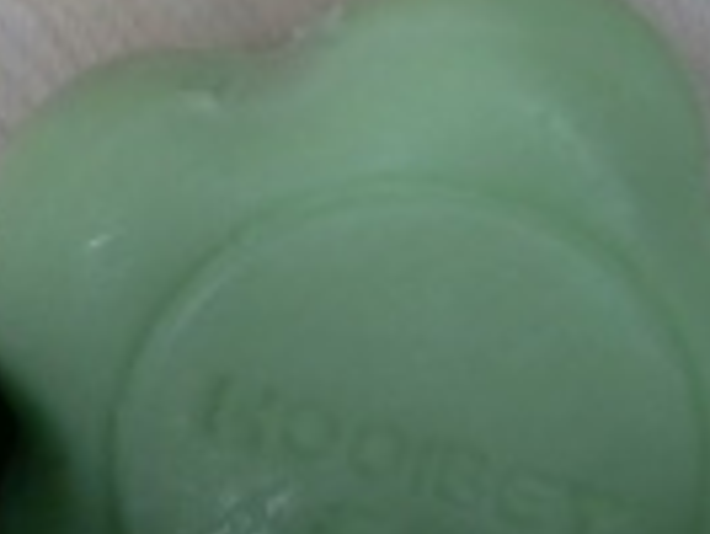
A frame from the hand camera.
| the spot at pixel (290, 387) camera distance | 0.065 m |
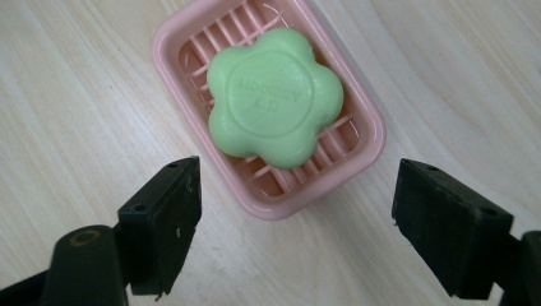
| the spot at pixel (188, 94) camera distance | 0.147 m |
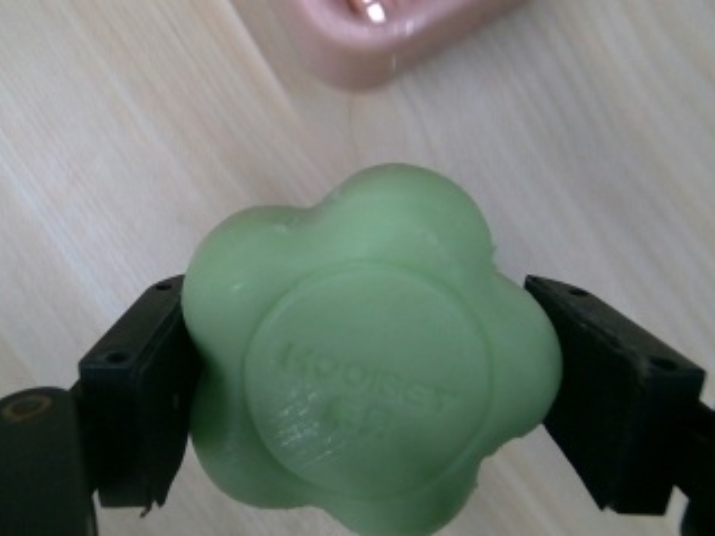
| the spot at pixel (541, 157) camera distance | 0.160 m |
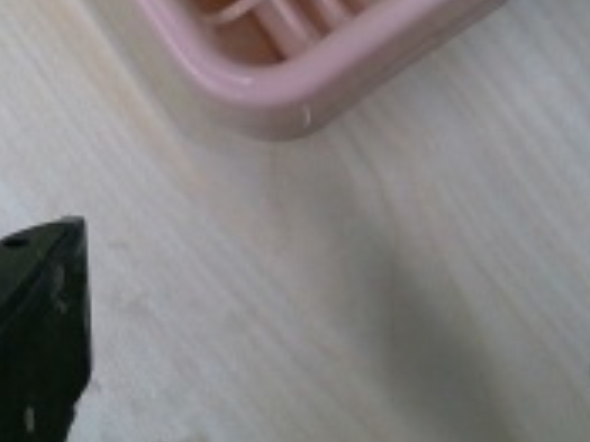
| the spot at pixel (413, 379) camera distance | 0.165 m |
